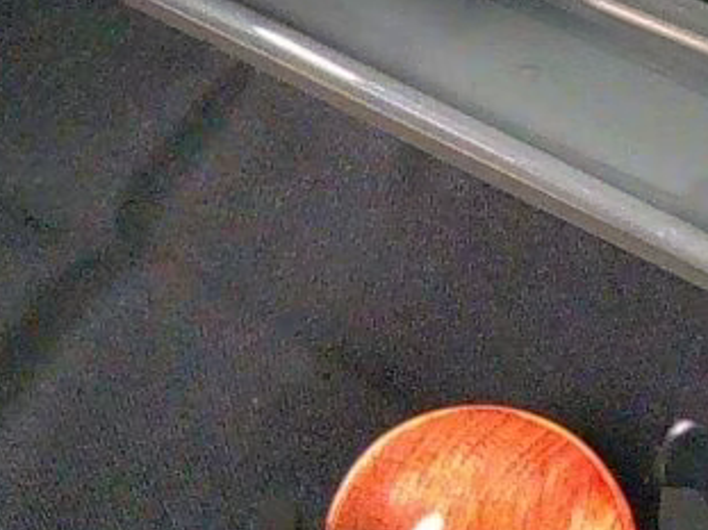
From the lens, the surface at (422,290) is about 0.216 metres away.
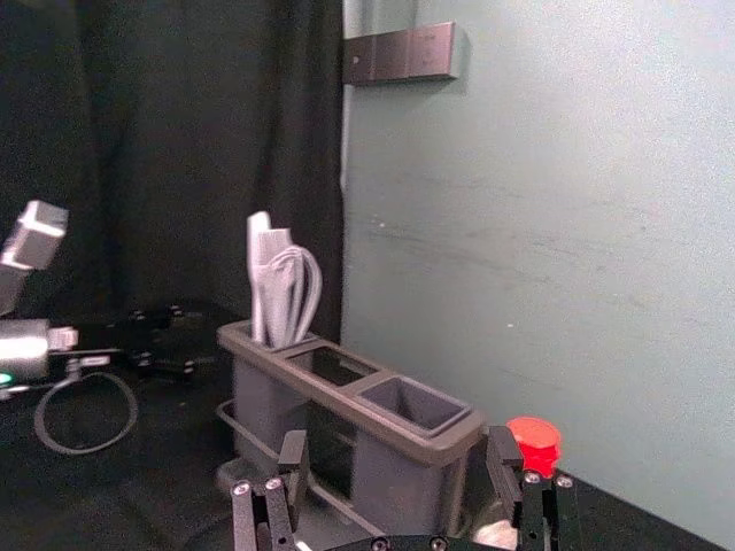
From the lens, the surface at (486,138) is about 0.798 metres away.
